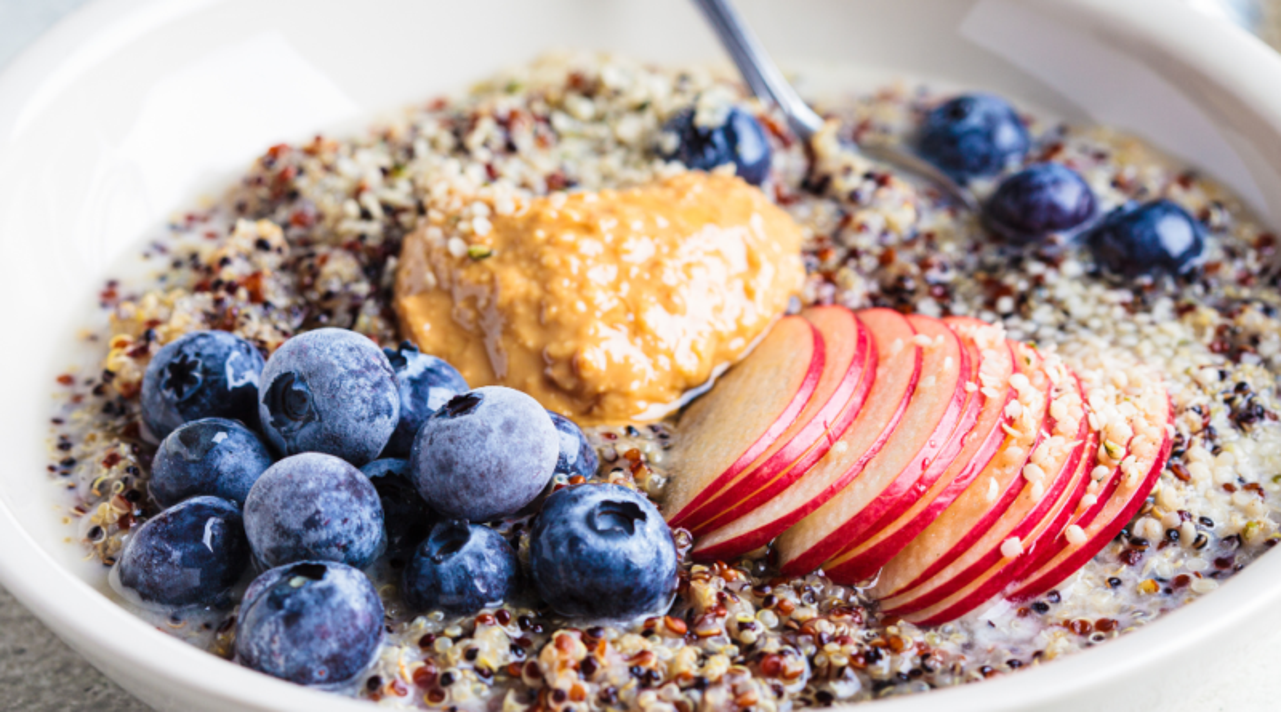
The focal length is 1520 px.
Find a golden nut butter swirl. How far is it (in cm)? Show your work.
Location: (604, 293)
Endpoints: (402, 322), (803, 268)
Size in pixels = √((803 - 402)² + (322 - 268)²) = 405 px
True size ≈ 5.1 cm
Depth = focal length × true size / size in pixels = 1520 × 5.1 / 405 = 19.1 cm
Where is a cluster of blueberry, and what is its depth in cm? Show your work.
Location: (369, 496)
Endpoints: (152, 472), (671, 540)
Size in pixels = √((671 - 152)² + (540 - 472)²) = 523 px
True size ≈ 5.4 cm
Depth = focal length × true size / size in pixels = 1520 × 5.4 / 523 = 15.7 cm
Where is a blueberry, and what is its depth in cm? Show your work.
Location: (602, 554)
Endpoints: (534, 524), (674, 584)
Size in pixels = √((674 - 534)² + (584 - 524)²) = 152 px
True size ≈ 1.6 cm
Depth = focal length × true size / size in pixels = 1520 × 1.6 / 152 = 16.0 cm
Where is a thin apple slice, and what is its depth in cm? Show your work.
Location: (958, 468)
Endpoints: (852, 583), (1009, 346)
Size in pixels = √((1009 - 852)² + (583 - 346)²) = 284 px
True size ≈ 3.1 cm
Depth = focal length × true size / size in pixels = 1520 × 3.1 / 284 = 16.6 cm
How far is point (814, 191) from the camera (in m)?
0.223
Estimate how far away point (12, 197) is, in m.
0.194
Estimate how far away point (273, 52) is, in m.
0.230
